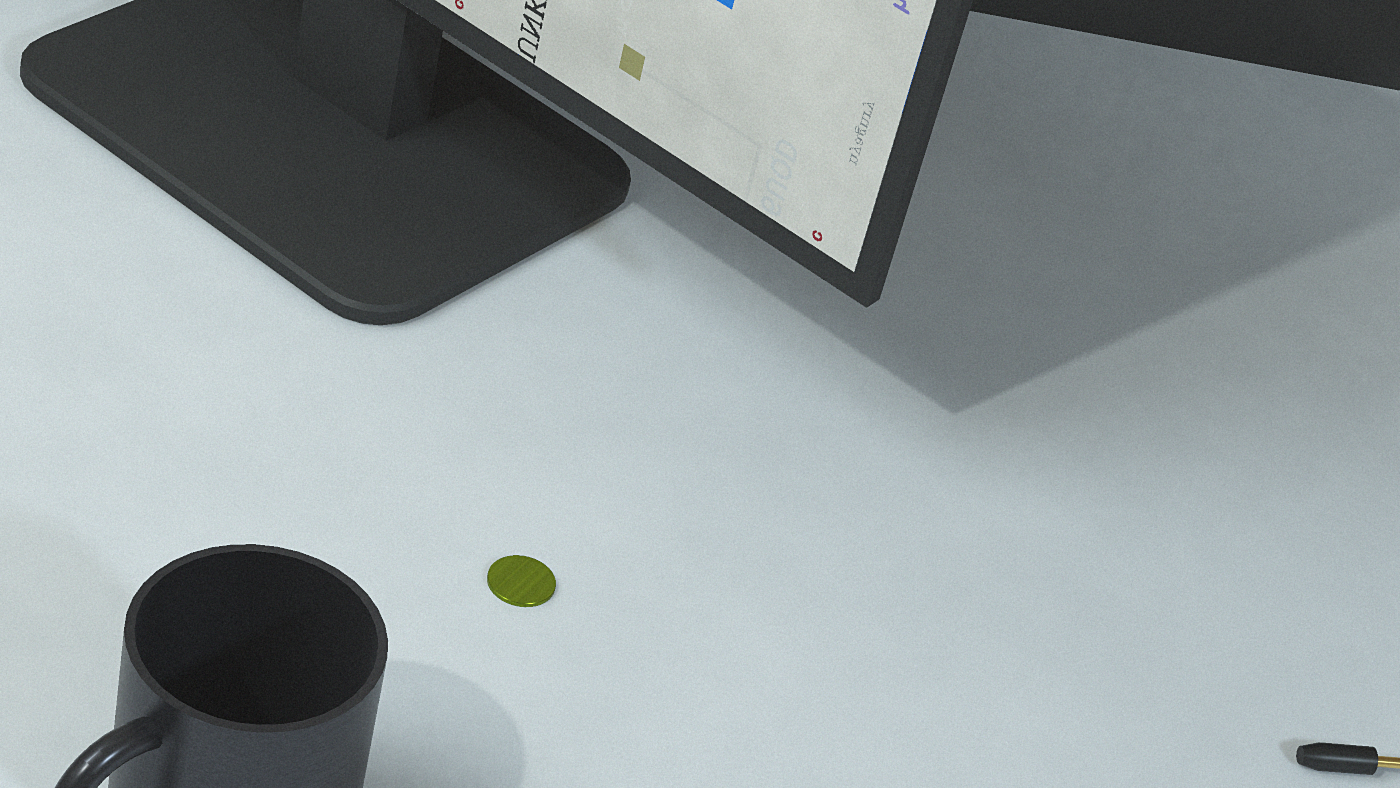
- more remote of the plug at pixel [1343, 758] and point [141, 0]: point [141, 0]
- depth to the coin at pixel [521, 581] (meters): 0.97
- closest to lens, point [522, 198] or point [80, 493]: point [80, 493]
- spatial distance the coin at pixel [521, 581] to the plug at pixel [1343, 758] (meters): 0.30
